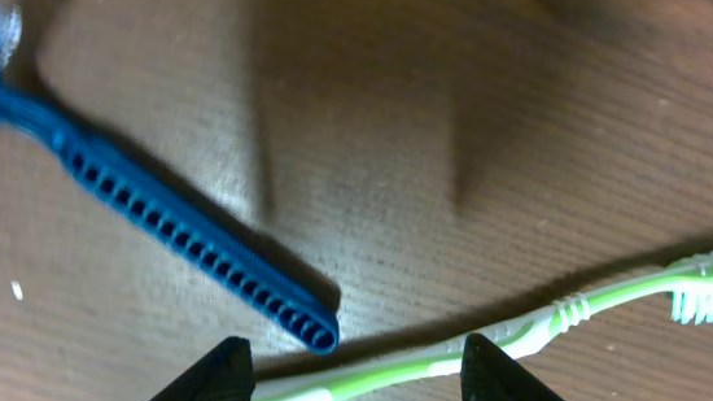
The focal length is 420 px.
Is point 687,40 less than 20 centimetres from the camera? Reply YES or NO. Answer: YES
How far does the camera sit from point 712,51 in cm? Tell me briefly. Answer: Looks like 10.9 centimetres.
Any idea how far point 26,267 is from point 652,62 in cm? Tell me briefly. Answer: ~18.2 centimetres
